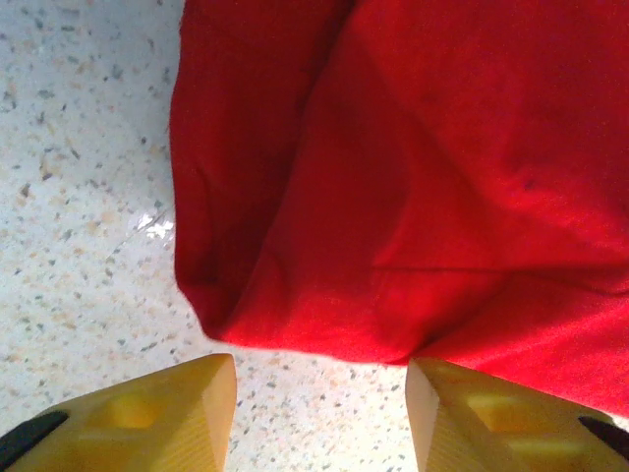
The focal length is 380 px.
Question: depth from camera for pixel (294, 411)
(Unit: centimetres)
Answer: 16.4 centimetres

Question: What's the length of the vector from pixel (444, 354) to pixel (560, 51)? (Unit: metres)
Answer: 0.097 metres

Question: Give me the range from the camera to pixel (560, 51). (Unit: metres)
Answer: 0.106 metres

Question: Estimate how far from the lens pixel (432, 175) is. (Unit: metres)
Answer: 0.112 metres

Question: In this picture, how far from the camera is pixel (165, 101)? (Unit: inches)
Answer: 4.4 inches

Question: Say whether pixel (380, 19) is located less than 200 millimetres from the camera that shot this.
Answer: yes

